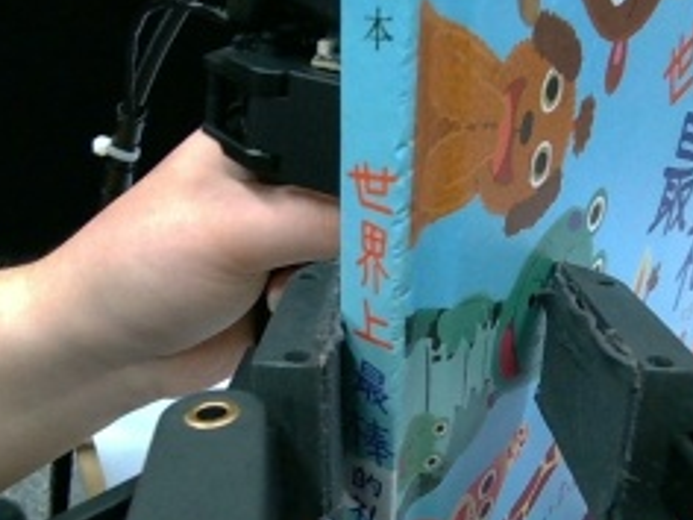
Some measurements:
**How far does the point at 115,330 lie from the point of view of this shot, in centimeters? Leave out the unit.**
21.3

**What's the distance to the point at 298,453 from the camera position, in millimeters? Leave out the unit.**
75

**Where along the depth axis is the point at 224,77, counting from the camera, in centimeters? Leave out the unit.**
17.5

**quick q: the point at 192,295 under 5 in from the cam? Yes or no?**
No.

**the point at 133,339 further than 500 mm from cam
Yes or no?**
No.

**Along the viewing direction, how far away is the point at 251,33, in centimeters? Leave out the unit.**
17.7

